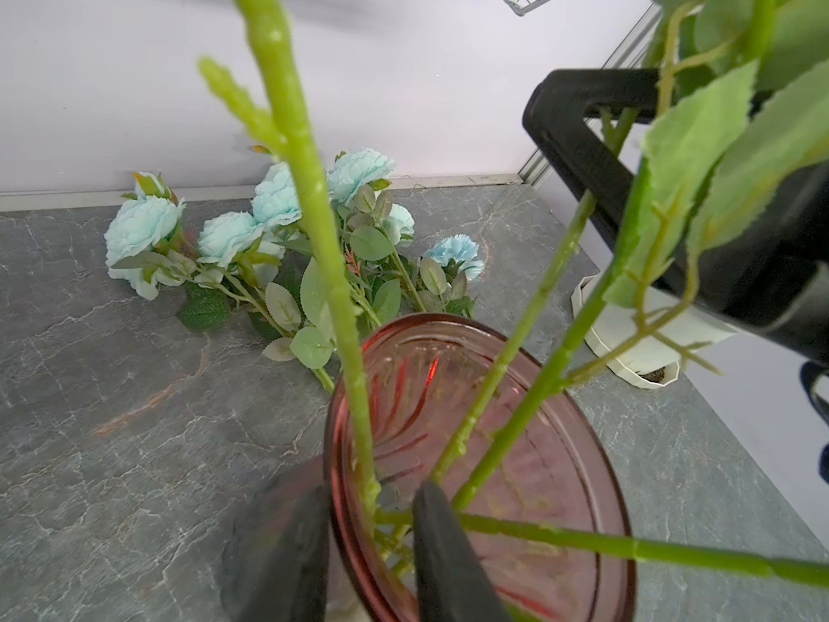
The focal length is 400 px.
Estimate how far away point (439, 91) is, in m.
0.507
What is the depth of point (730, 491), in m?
0.480
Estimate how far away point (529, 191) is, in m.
0.712
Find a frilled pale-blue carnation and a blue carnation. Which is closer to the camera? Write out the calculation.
Frilled pale-blue carnation: at (454, 248), depth ≈ 42.0 cm
Blue carnation: at (276, 208), depth ≈ 35.9 cm
Comparison: 35.9 < 42.0
Closer: blue carnation
